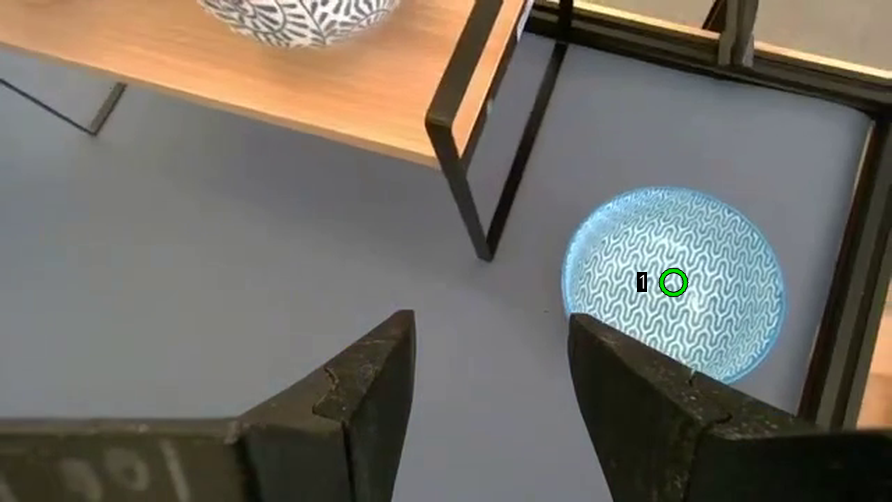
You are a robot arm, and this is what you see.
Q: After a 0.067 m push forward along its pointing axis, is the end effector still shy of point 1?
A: Yes.
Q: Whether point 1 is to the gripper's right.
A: Yes.
